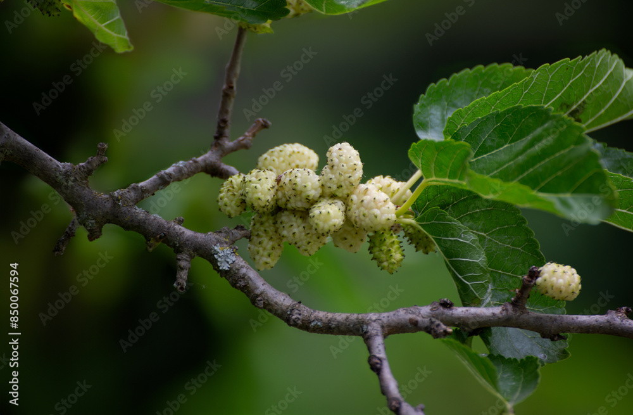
For the white mulberry fruit at (288, 158) and the small side branch at (230, 88), whose distance to the camera is larger?
The small side branch.

Can you see whether the point at (14, 242) or the mulberry fruit cluster at (318, 205) is farther from the camera?
The point at (14, 242).

Along the viewing direction, how far away is the drooping green leaf at (501, 264)?
Roughly 19.4cm.

The point at (619, 99) — depth?
Roughly 18.7cm.

Find the distance between the point at (194, 245) and the camera.
Roughly 20.0cm.

Does the gap between the lens and the point at (42, 338) exceed 60cm? (yes/no)
No.

Using depth, how far is the small side branch at (230, 88) from the white mulberry fruit at (288, 158)?
Roughly 5.2cm.

